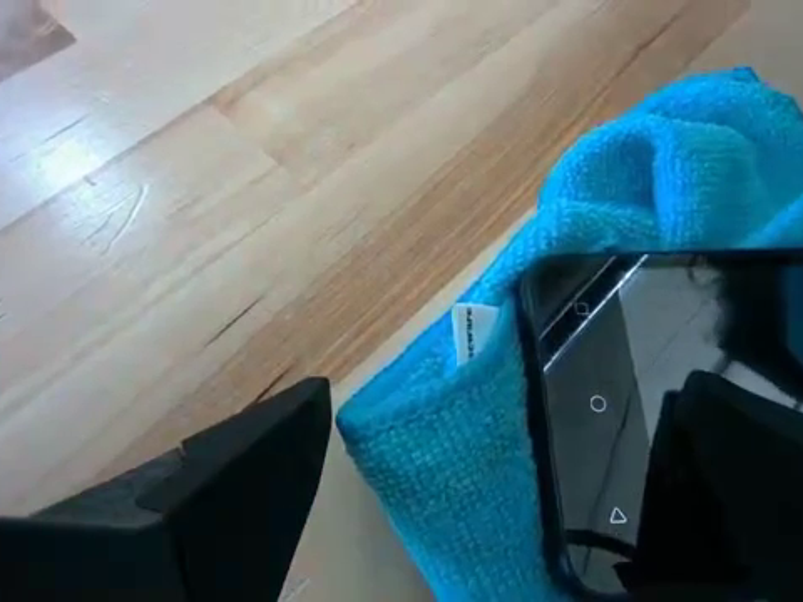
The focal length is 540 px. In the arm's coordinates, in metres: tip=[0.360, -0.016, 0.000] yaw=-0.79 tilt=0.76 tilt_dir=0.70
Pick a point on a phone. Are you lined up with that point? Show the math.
Phone: pixel (626, 315)
Spot straight below the gripper: (507, 406)
Error right in the picture ≈ 0.029 m
Error up in the picture ≈ 0.022 m
Picture right, in the arm's axes = (cos(yaw), sin(yaw)) = (cos(-0.79), sin(-0.79)) = (0.704, -0.710)
Picture up, in the arm's axes = (-sin(yaw), cos(yaw)) = (0.710, 0.704)
Move = error right × picture right + error up × picture up = 0.029 × (0.704, -0.710) + 0.022 × (0.710, 0.704) = (0.036, -0.005) m
Target = tip + move = (0.360, -0.016) + (0.036, -0.005) = (0.396, -0.021) m
Length of the move = √(0.036² + (-0.005)²) = 0.036 m
Lined up (within 0.02 m)? 0.036 ≥ 0.02, so no
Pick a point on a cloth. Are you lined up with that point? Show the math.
Cloth: pixel (688, 176)
Spot straight below the gripper: (507, 406)
Error right in the picture ≈ 0.046 m
Error up in the picture ≈ 0.056 m
Picture right, in the arm's axes = (cos(yaw), sin(yaw)) = (cos(-0.79), sin(-0.79)) = (0.704, -0.710)
Picture up, in the arm's axes = (-sin(yaw), cos(yaw)) = (0.710, 0.704)
Move = error right × picture right + error up × picture up = 0.046 × (0.704, -0.710) + 0.056 × (0.710, 0.704) = (0.072, 0.007) m
Target = tip + move = (0.360, -0.016) + (0.072, 0.007) = (0.432, -0.009) m
Length of the move = √(0.072² + 0.007²) = 0.072 m
Lined up (within 0.02 m)? 0.072 ≥ 0.02, so no
